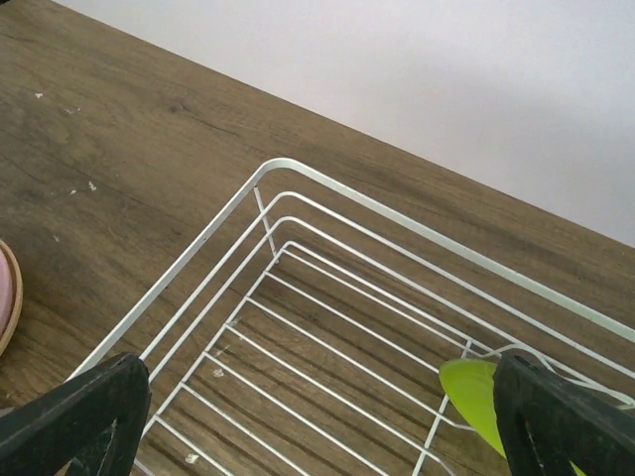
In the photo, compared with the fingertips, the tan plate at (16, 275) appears higher.
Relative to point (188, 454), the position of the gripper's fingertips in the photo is higher.
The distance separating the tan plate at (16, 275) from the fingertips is 14 in.
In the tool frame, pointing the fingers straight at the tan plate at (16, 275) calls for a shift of 11 in to the left and 4 in down.
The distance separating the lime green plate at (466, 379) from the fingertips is 8 in.
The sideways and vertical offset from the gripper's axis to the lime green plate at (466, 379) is 4 in to the right and 5 in down.
